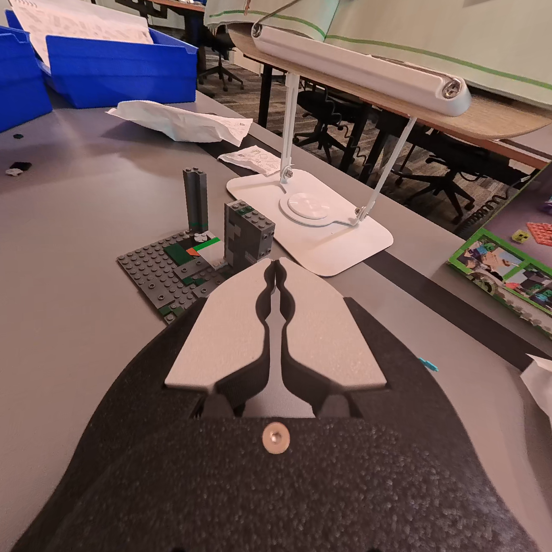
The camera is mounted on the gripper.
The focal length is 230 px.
In three-dimensional space, how far apart are the surface at (380,365) and the surface at (96,288)? 236 millimetres
Tell me how far into the scene the surface at (492,135) sits, measured from the camera. 176 millimetres
The surface at (326,29) is how far from the camera? 206 millimetres
What depth would a depth sensor at the camera report for the surface at (380,6)? 182 millimetres
Figure out whether the surface at (122,7) or the surface at (380,365) is nearer the camera. the surface at (380,365)
When you look at this picture and think about how far things are from the camera, which would you say is nearer, the surface at (96,288) or the surface at (218,88)? the surface at (96,288)
Q: distance between the surface at (326,29) and the surface at (492,135)? 167 millimetres
